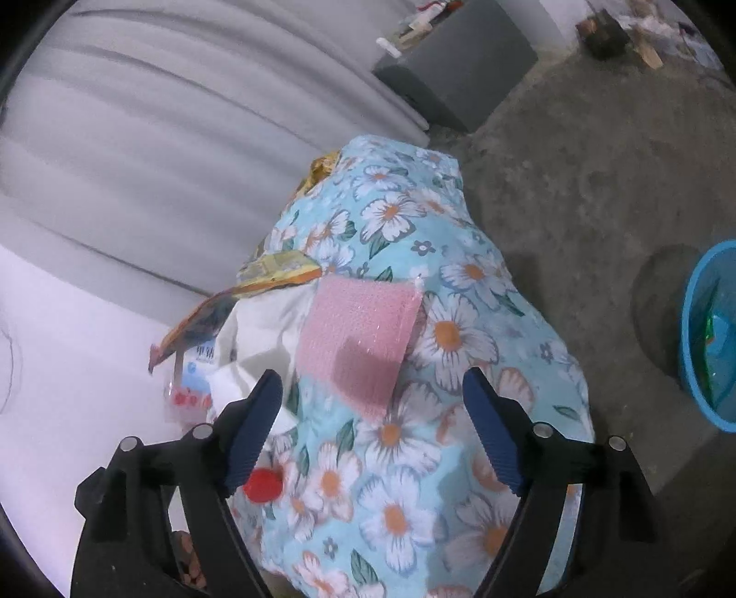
depth from camera for the floral cloth at (414,460)
(A) 372 mm (B) 187 mm (C) 133 mm (D) 264 mm
=> (C) 133 mm
Which one is more in the foreground, the surface at (571,227) or the surface at (402,64)?
(A) the surface at (402,64) (B) the surface at (571,227)
=> (B) the surface at (571,227)
What's farther from the viewpoint: the surface at (583,251) or the surface at (265,199)?
(A) the surface at (265,199) (B) the surface at (583,251)
=> (A) the surface at (265,199)
